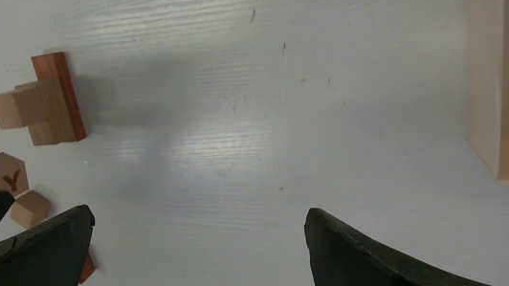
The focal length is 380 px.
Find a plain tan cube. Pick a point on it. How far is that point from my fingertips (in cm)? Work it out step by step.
Where the fingertips would meet: pixel (197, 216), depth ~ 14.9 cm
Plain tan cube: pixel (32, 209), depth ~ 43.6 cm
Forward = object depth - fingertip depth = 43.6 - 14.9 = 28.7 cm
Right of the fingertips ~ -20.3 cm
Down from the fingertips ~ 2.8 cm
Distance = sqrt(forward**2 + right**2 + down**2) = sqrt(28.7**2 + (-20.3)**2 + 2.8**2) = 35.3 cm
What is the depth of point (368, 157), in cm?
30.9
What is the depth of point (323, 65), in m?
0.294
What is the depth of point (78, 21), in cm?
35.0
